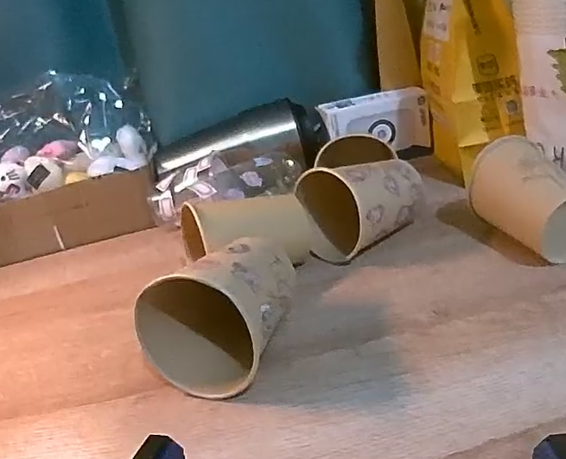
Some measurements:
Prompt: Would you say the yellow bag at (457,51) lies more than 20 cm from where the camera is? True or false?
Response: true

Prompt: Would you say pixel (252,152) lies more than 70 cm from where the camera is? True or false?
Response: false

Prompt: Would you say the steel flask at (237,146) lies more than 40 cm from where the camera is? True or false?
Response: true

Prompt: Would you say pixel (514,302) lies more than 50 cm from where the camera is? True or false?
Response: false

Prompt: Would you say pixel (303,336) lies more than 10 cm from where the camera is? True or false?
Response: true

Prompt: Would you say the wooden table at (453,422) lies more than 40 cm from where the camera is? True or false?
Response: false

